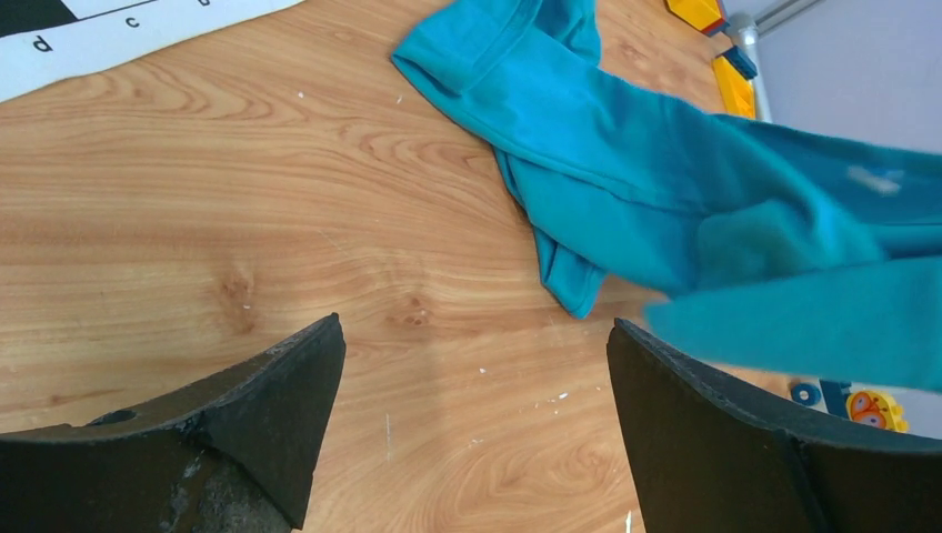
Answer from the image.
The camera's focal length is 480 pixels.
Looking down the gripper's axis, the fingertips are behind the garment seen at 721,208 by 15.9 cm.
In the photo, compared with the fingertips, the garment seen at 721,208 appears higher.
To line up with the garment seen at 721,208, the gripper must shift right.
